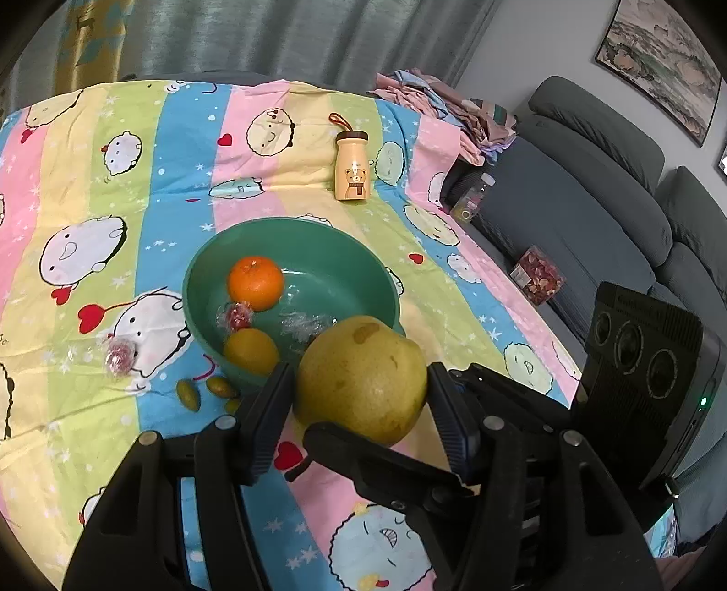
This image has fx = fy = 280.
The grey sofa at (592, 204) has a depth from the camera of 59.9 cm.
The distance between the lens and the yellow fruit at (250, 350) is 22.1 cm.
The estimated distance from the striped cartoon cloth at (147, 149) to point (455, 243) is 65.2 cm.
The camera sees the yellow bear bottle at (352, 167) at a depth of 48.8 cm.
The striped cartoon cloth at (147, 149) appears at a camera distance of 31.5 cm.
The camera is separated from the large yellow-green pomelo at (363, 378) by 9.6 cm.
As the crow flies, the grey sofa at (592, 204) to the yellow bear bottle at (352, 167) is 71.3 cm.
